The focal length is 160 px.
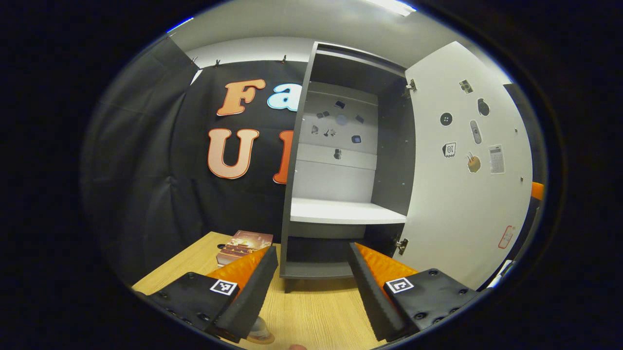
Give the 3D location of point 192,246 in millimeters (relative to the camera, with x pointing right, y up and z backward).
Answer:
(-588, -390, -541)

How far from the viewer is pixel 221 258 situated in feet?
1.30

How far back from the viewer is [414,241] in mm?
318

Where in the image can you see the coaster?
(263,340)

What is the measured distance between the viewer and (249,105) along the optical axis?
0.80m

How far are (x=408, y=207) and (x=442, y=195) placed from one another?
14.7 centimetres

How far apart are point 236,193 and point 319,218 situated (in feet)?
2.02

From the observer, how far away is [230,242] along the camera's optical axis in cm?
50.7

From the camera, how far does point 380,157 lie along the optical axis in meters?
0.64

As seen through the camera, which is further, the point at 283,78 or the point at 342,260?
the point at 283,78

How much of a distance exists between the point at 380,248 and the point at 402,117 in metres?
0.56

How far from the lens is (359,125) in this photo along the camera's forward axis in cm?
67.3

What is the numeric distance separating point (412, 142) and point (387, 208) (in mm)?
288

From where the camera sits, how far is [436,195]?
0.944 feet

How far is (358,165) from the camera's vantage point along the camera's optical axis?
0.67m

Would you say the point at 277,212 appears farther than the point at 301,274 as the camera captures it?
Yes

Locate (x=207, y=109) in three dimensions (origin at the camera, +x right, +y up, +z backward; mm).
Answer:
(-664, 503, -759)

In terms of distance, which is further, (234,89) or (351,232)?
(234,89)
